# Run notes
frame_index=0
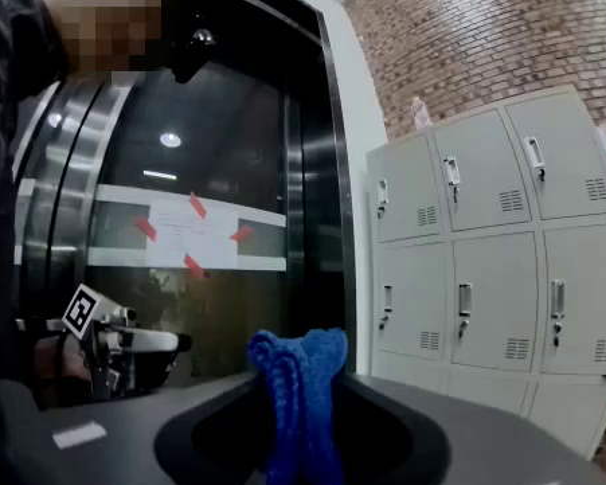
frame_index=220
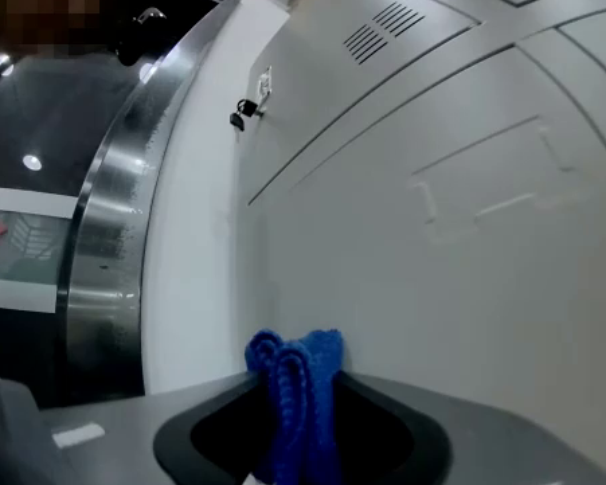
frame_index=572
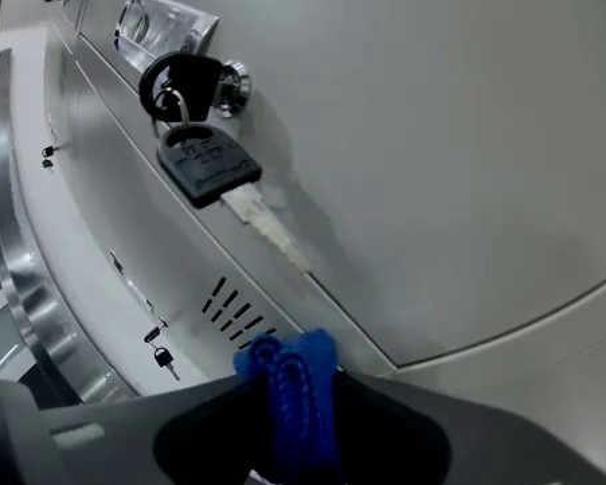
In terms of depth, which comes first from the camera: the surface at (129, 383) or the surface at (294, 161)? It's the surface at (294, 161).
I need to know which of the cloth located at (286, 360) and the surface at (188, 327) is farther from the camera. The surface at (188, 327) is further away.
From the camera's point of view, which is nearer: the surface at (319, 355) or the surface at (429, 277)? Closer: the surface at (429, 277)
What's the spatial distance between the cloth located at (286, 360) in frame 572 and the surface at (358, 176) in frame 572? Roughly 8.5 centimeters.
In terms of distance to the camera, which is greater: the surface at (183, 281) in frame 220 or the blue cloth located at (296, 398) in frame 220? The surface at (183, 281) in frame 220 is the more distant one.
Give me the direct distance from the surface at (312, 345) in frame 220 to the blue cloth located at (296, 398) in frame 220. 2.8 centimeters
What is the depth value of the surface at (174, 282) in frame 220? I'd estimate 21.5 centimeters.
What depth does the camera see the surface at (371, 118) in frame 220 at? About 12.3 centimeters from the camera.
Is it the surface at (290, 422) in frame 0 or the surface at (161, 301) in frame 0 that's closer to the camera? Closer: the surface at (290, 422) in frame 0
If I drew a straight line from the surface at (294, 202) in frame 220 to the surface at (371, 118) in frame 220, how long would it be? Around 8.4 centimeters, point to point.
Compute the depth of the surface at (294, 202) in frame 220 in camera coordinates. Its depth is about 16.8 centimeters.
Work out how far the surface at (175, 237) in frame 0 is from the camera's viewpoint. 60.6 centimeters or so.
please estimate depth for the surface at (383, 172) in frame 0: 85.5 centimeters or so.
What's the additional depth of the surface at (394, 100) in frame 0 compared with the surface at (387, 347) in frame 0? My estimate is 57.5 centimeters.
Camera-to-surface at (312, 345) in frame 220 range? Looks like 9.2 centimeters.
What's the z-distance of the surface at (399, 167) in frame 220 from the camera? Roughly 10.3 centimeters.
